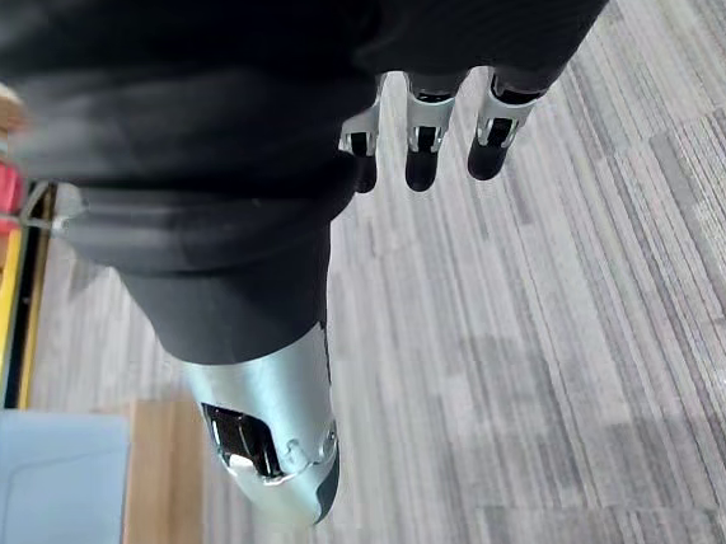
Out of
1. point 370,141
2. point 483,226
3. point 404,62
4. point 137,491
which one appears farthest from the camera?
point 137,491

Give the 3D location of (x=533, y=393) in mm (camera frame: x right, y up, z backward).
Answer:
(265, -188, -593)

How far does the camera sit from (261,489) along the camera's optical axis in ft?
0.28

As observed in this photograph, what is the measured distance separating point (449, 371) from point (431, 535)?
0.28 m

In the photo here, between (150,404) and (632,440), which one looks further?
(150,404)

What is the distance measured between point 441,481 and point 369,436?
0.17 meters

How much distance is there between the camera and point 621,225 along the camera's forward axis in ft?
1.83

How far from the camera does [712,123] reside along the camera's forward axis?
51.2cm

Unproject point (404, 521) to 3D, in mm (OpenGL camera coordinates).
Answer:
(77, -453, -691)

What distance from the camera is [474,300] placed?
0.68 metres

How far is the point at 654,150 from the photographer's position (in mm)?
549

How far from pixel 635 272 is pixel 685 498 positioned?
28.9cm

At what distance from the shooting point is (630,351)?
52.6 cm

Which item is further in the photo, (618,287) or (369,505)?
(369,505)

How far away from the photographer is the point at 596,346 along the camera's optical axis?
55.1 centimetres

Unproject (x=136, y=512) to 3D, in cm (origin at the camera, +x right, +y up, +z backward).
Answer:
(-59.6, -63.6, -100.6)

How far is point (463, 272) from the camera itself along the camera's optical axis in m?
0.70

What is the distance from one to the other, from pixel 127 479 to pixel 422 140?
1.23 meters

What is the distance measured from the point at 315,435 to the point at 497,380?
0.61 meters

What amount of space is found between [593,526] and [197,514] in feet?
3.48

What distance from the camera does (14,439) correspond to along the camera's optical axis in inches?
33.82

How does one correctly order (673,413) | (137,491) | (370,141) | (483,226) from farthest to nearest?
(137,491), (483,226), (673,413), (370,141)

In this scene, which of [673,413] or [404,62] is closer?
[404,62]
